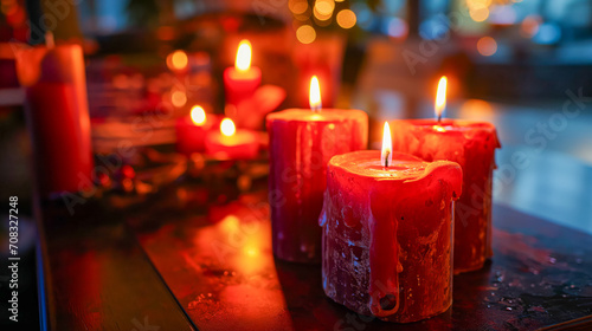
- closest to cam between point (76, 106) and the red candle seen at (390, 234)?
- The red candle seen at (390, 234).
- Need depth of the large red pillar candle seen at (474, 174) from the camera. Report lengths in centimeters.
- About 48.2 cm from the camera.
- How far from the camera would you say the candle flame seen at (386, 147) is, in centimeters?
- Around 42.8 cm.
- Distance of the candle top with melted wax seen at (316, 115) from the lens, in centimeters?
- Looks like 50.9 cm.
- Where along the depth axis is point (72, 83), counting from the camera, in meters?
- Depth: 0.660 m.
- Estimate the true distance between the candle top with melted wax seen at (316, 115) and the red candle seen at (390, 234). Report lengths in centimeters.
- approx 13.2 cm
